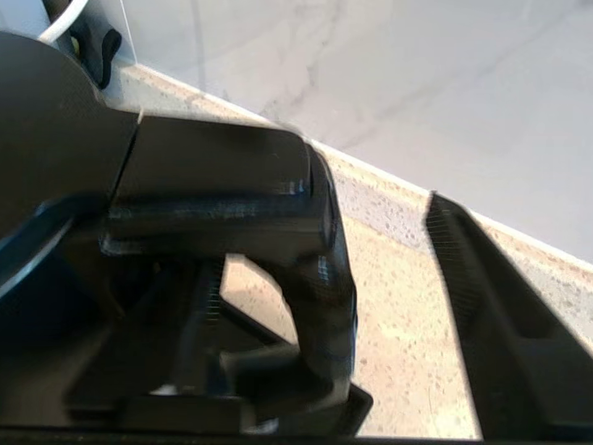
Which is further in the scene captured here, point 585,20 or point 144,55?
point 144,55

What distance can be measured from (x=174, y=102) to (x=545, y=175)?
30.8 cm

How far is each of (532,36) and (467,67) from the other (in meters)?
0.04

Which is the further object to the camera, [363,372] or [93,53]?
[93,53]

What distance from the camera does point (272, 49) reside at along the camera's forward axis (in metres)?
0.30

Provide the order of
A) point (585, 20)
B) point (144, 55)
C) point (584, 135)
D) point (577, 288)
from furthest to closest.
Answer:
point (144, 55)
point (577, 288)
point (584, 135)
point (585, 20)

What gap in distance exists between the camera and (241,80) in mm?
333

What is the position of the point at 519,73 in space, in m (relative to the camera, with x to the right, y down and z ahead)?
(0.125, -0.083, 0.219)

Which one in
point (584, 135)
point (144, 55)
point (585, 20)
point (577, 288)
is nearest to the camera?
point (585, 20)

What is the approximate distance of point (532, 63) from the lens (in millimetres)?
213

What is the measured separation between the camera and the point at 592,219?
0.785 feet

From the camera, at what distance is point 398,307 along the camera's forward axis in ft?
0.88

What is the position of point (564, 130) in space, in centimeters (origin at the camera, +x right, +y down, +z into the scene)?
(15.3, -5.2, 22.2)

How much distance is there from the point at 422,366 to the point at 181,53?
1.040 feet

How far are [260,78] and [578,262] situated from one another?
263mm

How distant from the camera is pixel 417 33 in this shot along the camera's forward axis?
0.24 m

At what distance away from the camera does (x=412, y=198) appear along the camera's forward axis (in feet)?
0.92

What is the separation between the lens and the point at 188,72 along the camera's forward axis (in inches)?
14.17

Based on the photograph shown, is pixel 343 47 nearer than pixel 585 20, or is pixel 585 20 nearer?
pixel 585 20

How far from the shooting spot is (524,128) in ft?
0.77

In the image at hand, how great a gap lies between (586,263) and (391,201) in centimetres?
13.1

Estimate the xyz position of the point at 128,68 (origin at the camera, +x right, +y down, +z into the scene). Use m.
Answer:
(-0.163, -0.149, 0.387)

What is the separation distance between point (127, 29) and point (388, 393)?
377 mm
